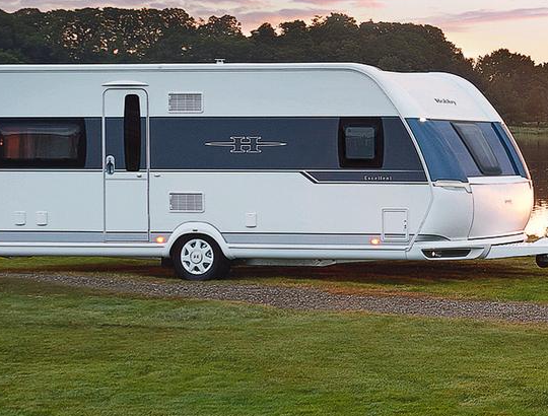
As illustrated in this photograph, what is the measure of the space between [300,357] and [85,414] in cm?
234

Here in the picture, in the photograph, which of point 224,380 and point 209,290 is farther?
point 209,290

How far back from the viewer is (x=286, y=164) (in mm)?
15313

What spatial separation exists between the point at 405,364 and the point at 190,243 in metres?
6.32

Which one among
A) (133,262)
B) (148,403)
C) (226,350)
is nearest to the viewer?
(148,403)

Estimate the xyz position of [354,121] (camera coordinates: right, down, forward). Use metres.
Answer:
(0.95, -1.02, 15.18)

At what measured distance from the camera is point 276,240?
609 inches

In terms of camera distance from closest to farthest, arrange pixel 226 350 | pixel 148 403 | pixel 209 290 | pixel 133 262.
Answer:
pixel 148 403, pixel 226 350, pixel 209 290, pixel 133 262

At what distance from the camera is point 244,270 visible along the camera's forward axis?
1696cm

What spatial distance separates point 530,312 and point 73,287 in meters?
5.45

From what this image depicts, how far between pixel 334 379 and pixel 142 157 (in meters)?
6.95

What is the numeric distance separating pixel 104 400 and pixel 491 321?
454cm

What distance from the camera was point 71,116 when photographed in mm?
15835

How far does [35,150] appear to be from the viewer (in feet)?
52.3

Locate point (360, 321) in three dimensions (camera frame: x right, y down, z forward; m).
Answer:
(0.81, 1.06, 12.13)

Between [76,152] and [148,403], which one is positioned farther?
[76,152]

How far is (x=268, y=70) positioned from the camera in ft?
50.4

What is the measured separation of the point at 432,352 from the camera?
10.3 metres

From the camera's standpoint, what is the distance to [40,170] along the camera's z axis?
52.2ft

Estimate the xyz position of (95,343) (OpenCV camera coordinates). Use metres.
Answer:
(-1.49, 1.13, 11.08)

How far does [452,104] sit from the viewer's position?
15.8m

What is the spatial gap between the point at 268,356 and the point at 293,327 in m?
1.54
